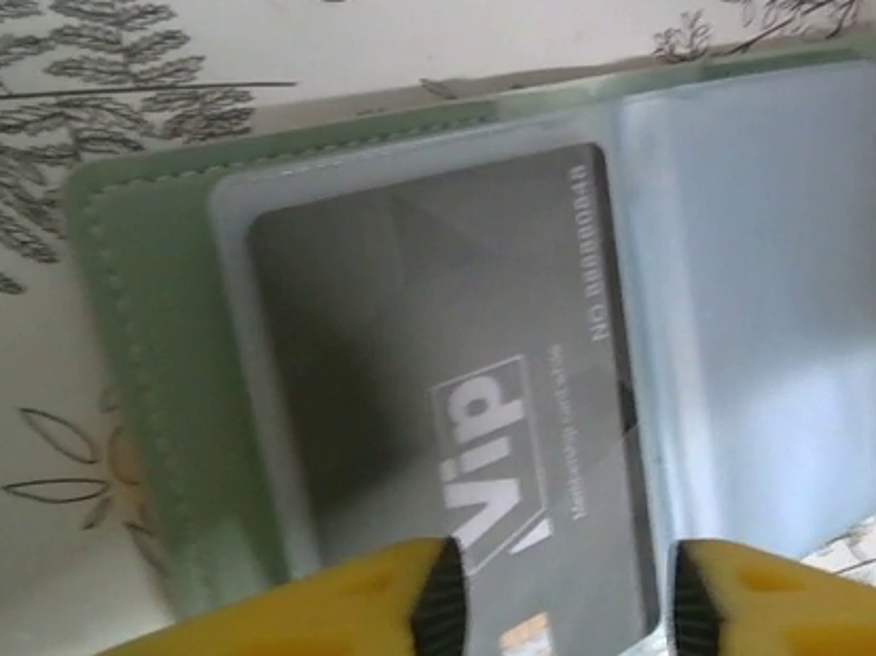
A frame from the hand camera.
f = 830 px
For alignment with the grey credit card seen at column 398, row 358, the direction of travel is left.
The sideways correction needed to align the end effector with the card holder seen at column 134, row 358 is 53 mm to the left.
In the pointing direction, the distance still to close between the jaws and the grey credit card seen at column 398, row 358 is 24 mm.
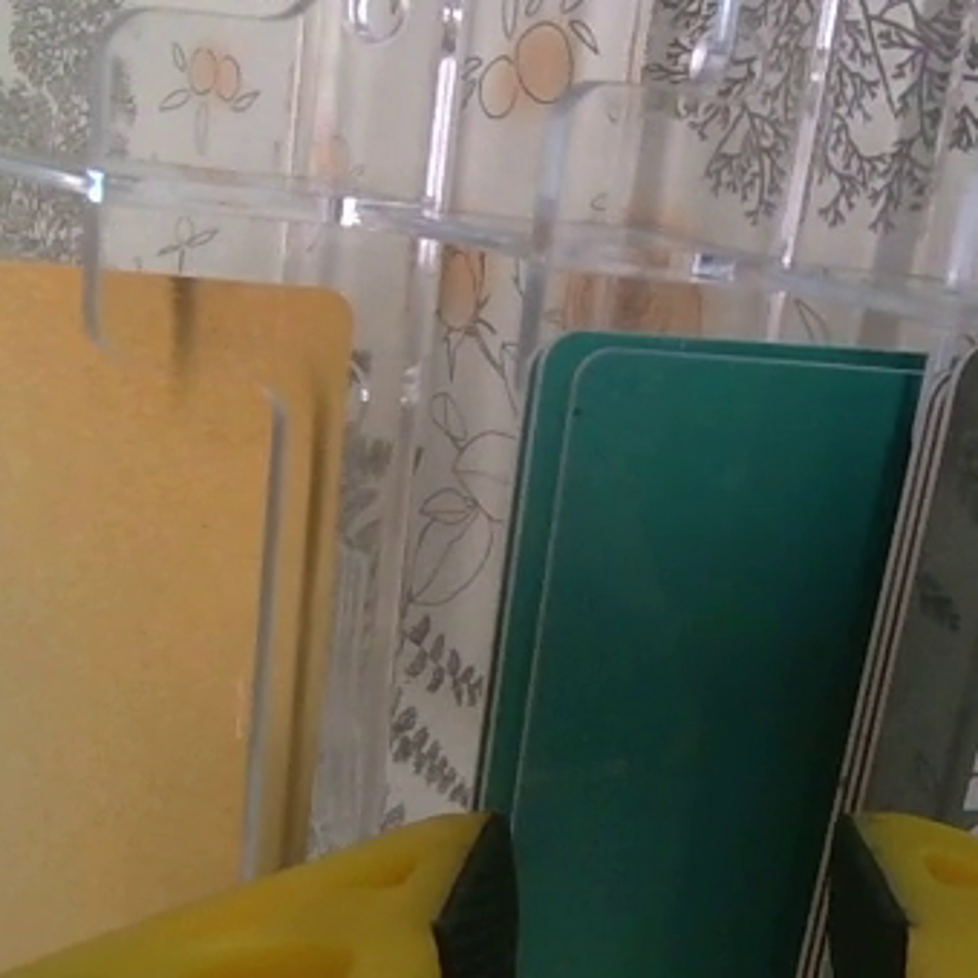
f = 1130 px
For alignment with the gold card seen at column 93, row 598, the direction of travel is left.
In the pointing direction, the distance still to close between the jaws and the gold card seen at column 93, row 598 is 15 mm.
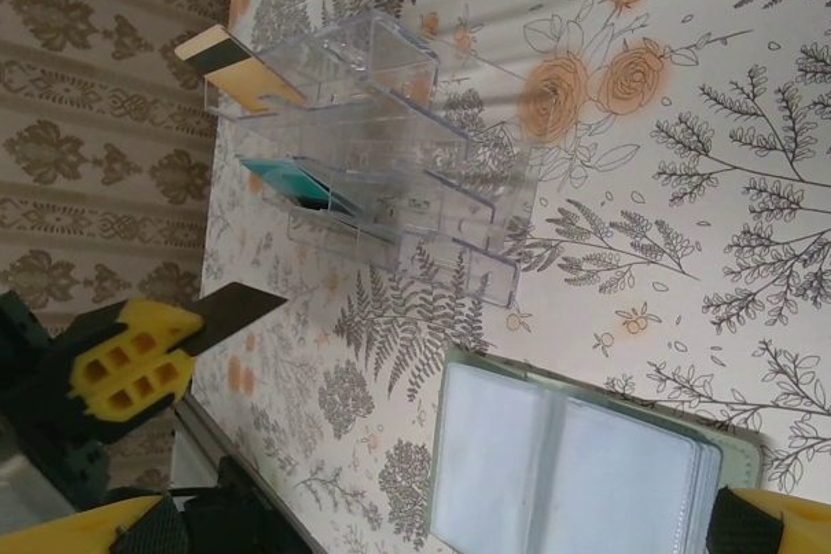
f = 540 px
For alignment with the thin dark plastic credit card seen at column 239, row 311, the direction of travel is left.
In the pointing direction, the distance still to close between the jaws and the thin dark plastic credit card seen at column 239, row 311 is 191 mm.
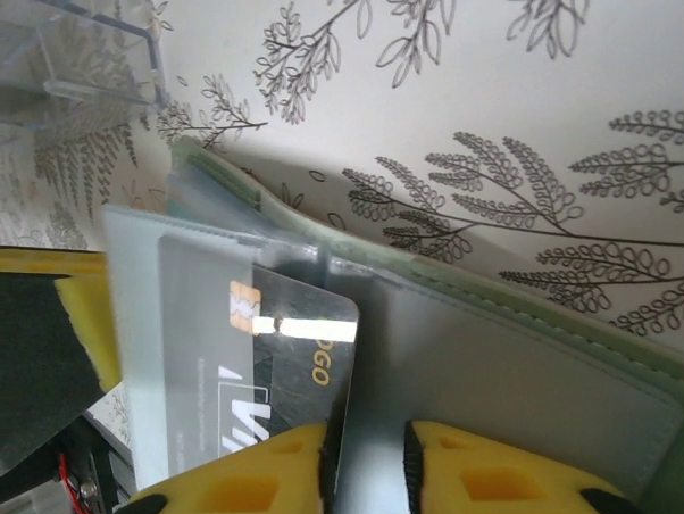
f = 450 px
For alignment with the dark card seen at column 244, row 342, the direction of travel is left.
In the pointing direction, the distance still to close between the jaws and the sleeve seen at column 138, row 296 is 31 mm.
